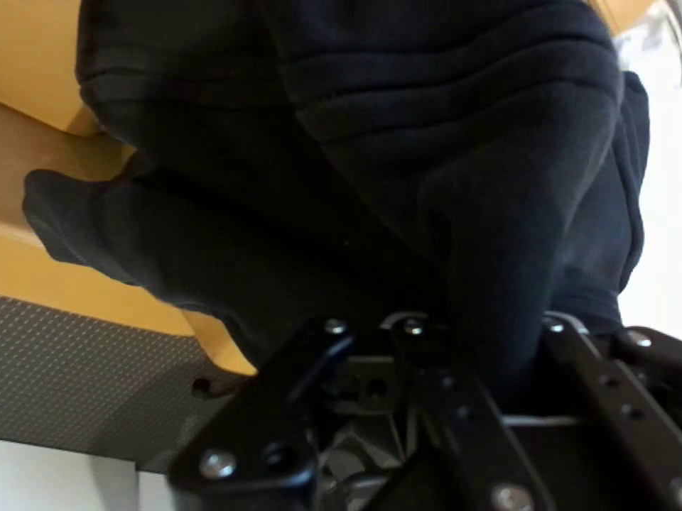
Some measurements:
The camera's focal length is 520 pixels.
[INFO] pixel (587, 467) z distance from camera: 85 mm
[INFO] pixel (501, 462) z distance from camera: 76 mm
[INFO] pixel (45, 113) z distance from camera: 809 mm
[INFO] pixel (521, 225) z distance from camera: 121 mm
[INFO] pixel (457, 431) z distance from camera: 84 mm
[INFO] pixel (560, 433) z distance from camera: 93 mm
